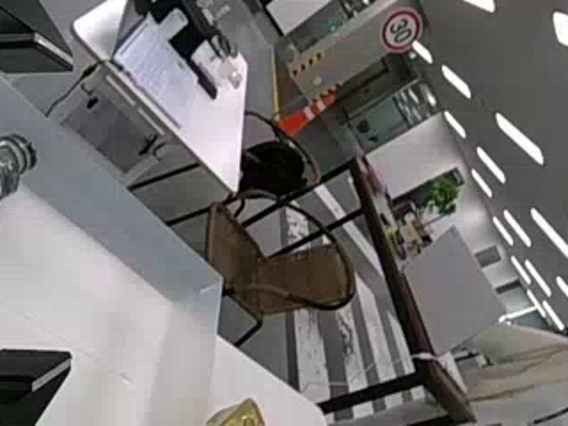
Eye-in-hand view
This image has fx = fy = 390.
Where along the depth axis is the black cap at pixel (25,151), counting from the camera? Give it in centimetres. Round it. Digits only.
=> 34
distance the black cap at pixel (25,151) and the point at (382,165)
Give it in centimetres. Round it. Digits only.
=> 1013
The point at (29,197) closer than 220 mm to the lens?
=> No
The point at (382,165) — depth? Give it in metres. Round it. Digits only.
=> 10.03
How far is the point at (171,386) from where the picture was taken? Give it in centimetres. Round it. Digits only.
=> 40
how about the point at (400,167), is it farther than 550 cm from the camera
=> Yes
